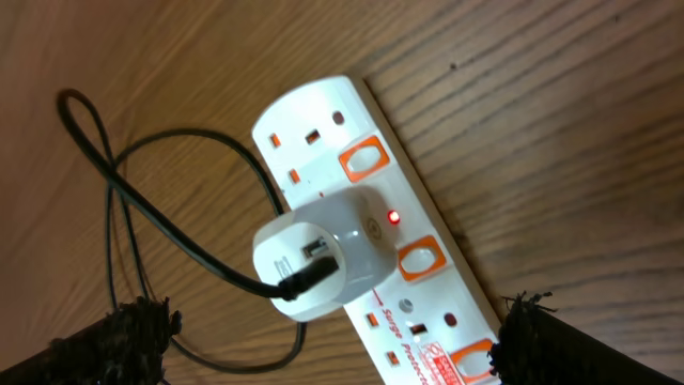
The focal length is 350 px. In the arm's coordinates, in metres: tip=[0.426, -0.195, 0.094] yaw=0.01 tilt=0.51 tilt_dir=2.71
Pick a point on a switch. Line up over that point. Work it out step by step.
Switch: pixel (364, 159)
Where the gripper would land: (416, 233)
Offset right in the picture ≈ -0.027 m
Offset up in the picture ≈ 0.033 m
Picture right, in the arm's axes = (cos(yaw), sin(yaw)) = (cos(0.01), sin(0.01)) = (1.000, 0.010)
Picture up, in the arm's axes = (-sin(yaw), cos(yaw)) = (-0.010, 1.000)
Move = offset right × picture right + offset up × picture up = -0.027 × (1.000, 0.010) + 0.033 × (-0.010, 1.000) = (-0.027, 0.033) m
Goal = tip + move = (0.426, -0.195) + (-0.027, 0.033) = (0.399, -0.162) m
Length of the move = √((-0.027)² + 0.033²) = 0.043 m
Lined up before moving (within 0.02 m)? 0.043 ≥ 0.02, so no
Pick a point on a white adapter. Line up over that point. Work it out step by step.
White adapter: pixel (333, 228)
Where the gripper would land: (416, 233)
Offset right in the picture ≈ -0.025 m
Offset up in the picture ≈ 0.009 m
Picture right, in the arm's axes = (cos(yaw), sin(yaw)) = (cos(0.01), sin(0.01)) = (1.000, 0.010)
Picture up, in the arm's axes = (-sin(yaw), cos(yaw)) = (-0.010, 1.000)
Move = offset right × picture right + offset up × picture up = -0.025 × (1.000, 0.010) + 0.009 × (-0.010, 1.000) = (-0.025, 0.009) m
Goal = tip + move = (0.426, -0.195) + (-0.025, 0.009) = (0.401, -0.186) m
Length of the move = √((-0.025)² + 0.009²) = 0.027 m
Lined up before moving (within 0.02 m)? 0.027 ≥ 0.02, so no
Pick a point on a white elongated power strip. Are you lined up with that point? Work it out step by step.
White elongated power strip: pixel (423, 319)
Where the gripper would land: (416, 233)
Offset right in the picture ≈ 0.007 m
Offset up in the picture ≈ -0.041 m
Picture right, in the arm's axes = (cos(yaw), sin(yaw)) = (cos(0.01), sin(0.01)) = (1.000, 0.010)
Picture up, in the arm's axes = (-sin(yaw), cos(yaw)) = (-0.010, 1.000)
Move = offset right × picture right + offset up × picture up = 0.007 × (1.000, 0.010) + (-0.041) × (-0.010, 1.000) = (0.007, -0.041) m
Goal = tip + move = (0.426, -0.195) + (0.007, -0.041) = (0.433, -0.236) m
Length of the move = √(0.007² + (-0.041)²) = 0.042 m
Lined up (within 0.02 m)? 0.042 ≥ 0.02, so no
